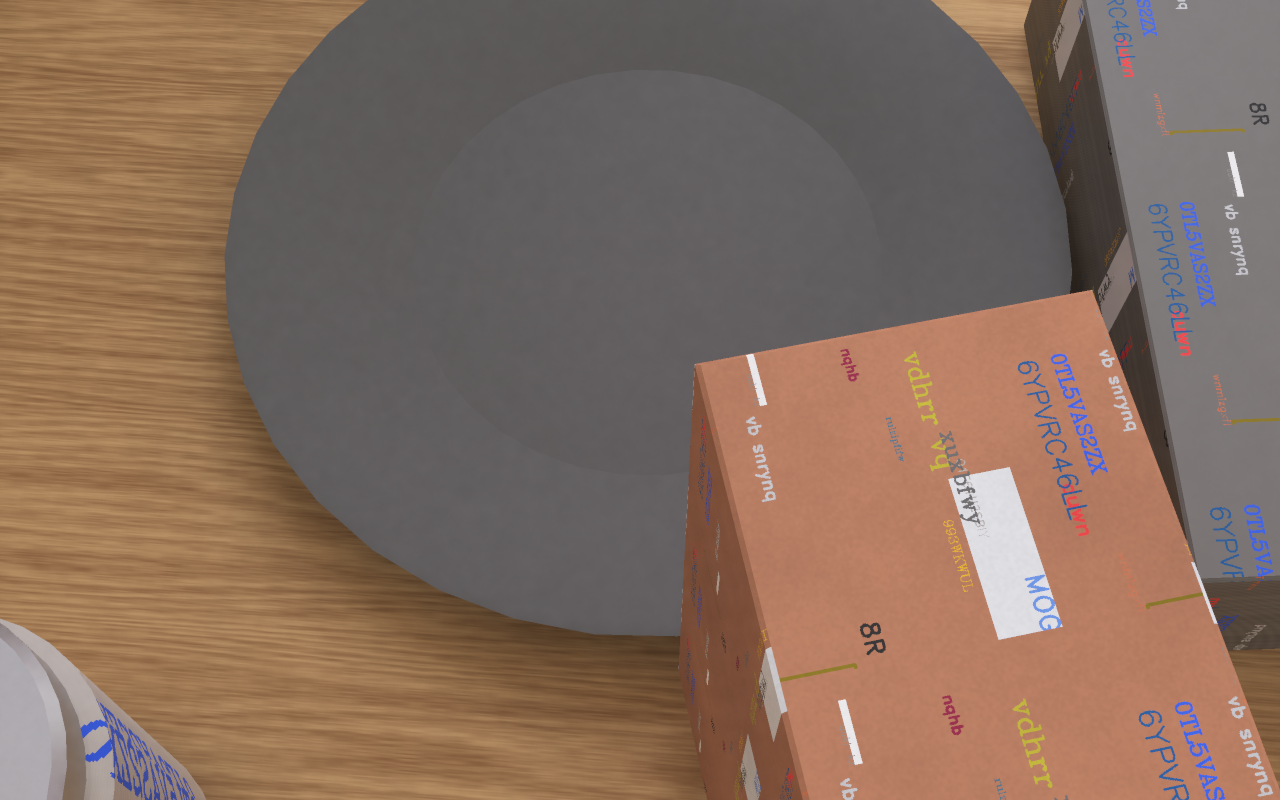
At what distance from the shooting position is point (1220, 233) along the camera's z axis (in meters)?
0.40

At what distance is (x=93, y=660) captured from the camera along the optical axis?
410mm

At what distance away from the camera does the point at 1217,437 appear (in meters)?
0.38

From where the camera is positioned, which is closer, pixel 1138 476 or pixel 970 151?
pixel 1138 476

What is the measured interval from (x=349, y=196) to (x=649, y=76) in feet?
0.31

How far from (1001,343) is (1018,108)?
0.22 metres

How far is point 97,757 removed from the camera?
1.000 ft

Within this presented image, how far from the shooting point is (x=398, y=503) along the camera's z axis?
1.348 ft

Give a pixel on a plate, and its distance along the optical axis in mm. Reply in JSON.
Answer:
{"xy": [596, 251], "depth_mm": 456}

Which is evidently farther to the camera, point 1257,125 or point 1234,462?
point 1257,125

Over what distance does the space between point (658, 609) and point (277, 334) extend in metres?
0.12

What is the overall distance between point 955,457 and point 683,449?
0.18m

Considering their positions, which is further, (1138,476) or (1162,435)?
(1162,435)

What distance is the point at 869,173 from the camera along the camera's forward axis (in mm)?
465

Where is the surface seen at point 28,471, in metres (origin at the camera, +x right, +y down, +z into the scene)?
(-0.161, 0.019, 0.432)

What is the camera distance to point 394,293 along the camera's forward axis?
17.65 inches

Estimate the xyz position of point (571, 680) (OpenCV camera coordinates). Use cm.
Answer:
(-1.7, 6.9, 40.7)

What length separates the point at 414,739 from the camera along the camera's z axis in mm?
401
